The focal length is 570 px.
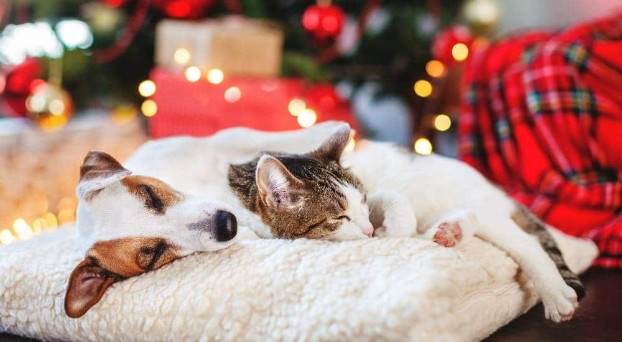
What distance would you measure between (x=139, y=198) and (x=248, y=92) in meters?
1.34

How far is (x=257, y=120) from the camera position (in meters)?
2.25

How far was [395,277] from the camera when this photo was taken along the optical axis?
2.68ft

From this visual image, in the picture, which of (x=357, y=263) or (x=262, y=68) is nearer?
(x=357, y=263)

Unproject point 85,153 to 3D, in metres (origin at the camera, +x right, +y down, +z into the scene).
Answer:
(-0.90, -0.07, 2.28)

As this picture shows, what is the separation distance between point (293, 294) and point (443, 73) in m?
1.96

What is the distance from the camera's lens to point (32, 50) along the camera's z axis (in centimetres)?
260

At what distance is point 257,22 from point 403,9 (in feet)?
2.41

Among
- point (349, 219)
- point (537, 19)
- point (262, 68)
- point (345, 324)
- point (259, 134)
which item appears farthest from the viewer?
point (537, 19)

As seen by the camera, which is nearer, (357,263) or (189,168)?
(357,263)

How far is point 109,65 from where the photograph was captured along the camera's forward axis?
8.84 ft

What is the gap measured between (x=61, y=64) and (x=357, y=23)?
4.62 ft

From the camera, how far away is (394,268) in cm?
84

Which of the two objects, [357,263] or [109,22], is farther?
[109,22]

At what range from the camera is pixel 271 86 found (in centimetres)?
225

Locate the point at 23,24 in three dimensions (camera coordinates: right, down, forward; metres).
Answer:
(-1.32, -0.67, 2.62)

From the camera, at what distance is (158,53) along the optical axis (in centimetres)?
237

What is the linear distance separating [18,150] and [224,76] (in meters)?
0.83

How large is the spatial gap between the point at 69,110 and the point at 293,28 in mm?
1095

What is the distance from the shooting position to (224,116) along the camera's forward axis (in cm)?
226

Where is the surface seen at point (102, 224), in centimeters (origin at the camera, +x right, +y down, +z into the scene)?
(-33, 9, 91)

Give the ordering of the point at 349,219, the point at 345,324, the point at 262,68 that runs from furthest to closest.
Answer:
the point at 262,68 → the point at 349,219 → the point at 345,324

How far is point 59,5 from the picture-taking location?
251 cm
